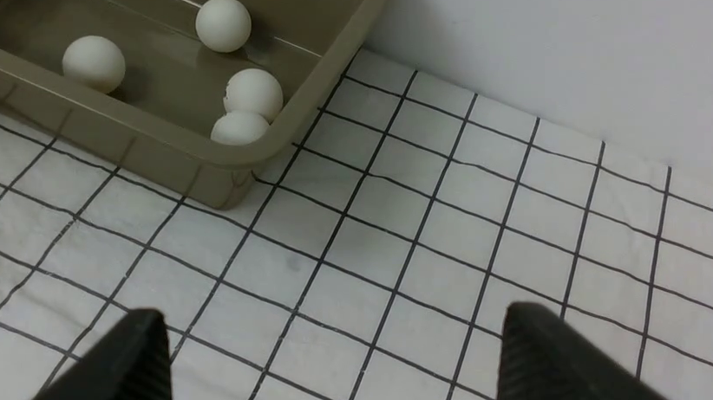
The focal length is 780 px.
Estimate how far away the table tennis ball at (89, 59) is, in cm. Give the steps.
Actual size: about 4.1 cm
Endpoints: (67, 49), (124, 75)
Size in pixels = sqrt((124 - 67)^2 + (75 - 49)^2) = 63 px
Depth = focal length * actual size / size in pixels = 780 * 4.1 / 63 = 50.8 cm
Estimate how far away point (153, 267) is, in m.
0.46
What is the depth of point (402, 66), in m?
0.60
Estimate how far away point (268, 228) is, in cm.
48.5
